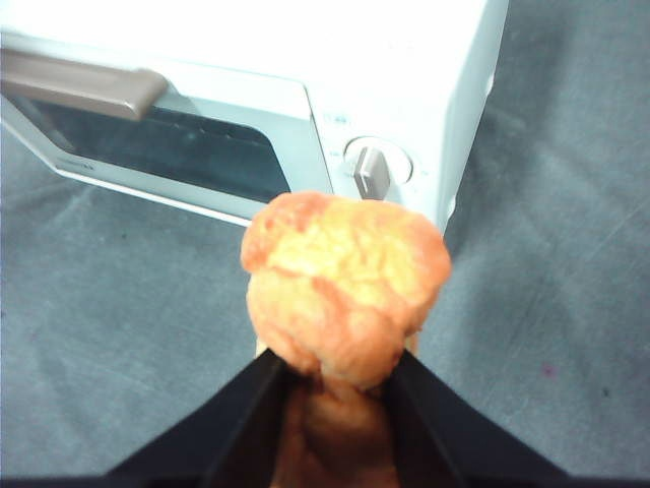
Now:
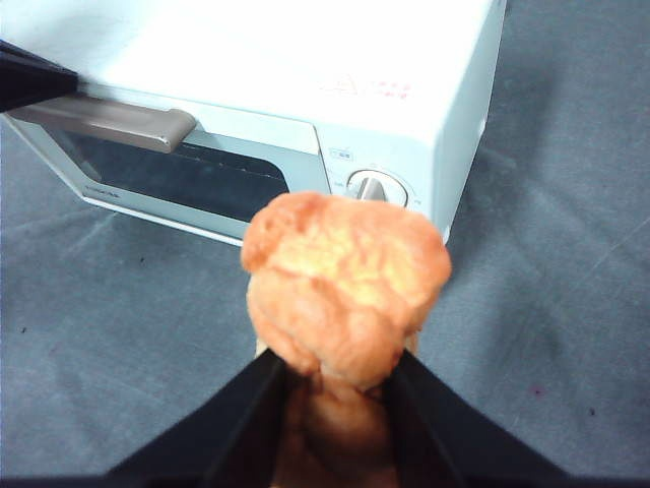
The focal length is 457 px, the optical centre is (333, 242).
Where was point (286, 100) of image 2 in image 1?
[271, 56]
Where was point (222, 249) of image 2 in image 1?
[210, 224]
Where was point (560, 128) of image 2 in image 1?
[572, 85]
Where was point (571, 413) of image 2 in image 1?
[584, 393]
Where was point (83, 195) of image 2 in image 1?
[56, 168]
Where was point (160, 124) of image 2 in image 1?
[126, 87]
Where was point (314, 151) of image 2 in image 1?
[305, 116]
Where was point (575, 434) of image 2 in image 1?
[588, 416]
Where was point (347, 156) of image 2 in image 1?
[344, 120]
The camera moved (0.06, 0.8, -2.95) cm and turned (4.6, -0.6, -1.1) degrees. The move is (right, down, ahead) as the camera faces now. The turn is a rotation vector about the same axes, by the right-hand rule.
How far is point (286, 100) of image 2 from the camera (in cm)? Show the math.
Same point in image 1: (271, 56)
Lens distortion: small
Corrected for the turn = (271, 56) rotated by (-4.6, 0.6, 1.1) degrees = (281, 97)
Parallax in x = 281 − 286 = -5 px, too small to triangulate
Depth by eye ≈ 24.6 cm
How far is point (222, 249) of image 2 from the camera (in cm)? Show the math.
Same point in image 1: (210, 224)
Lens distortion: small
Corrected for the turn = (210, 224) rotated by (-4.6, 0.6, 1.1) degrees = (215, 258)
Parallax in y = 258 − 249 = 9 px, too small to triangulate
Depth by eye ≈ 45.5 cm
